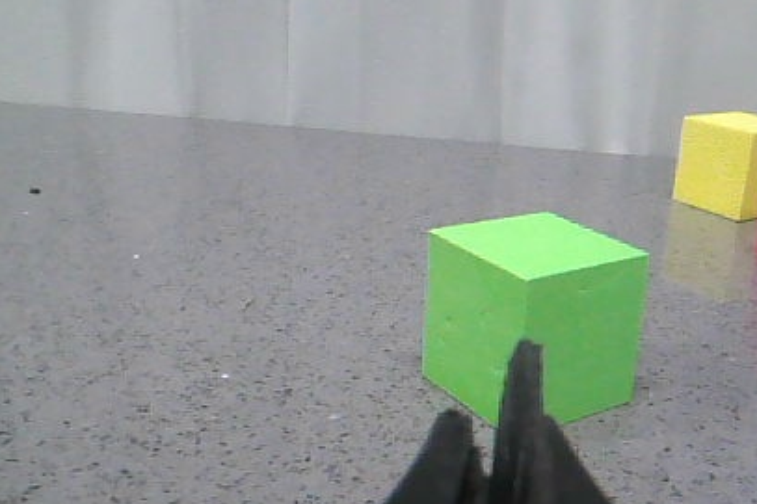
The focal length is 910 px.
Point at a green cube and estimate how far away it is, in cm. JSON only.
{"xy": [536, 315], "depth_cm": 30.8}
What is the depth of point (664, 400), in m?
0.359
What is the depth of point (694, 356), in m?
0.401
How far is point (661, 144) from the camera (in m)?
0.779
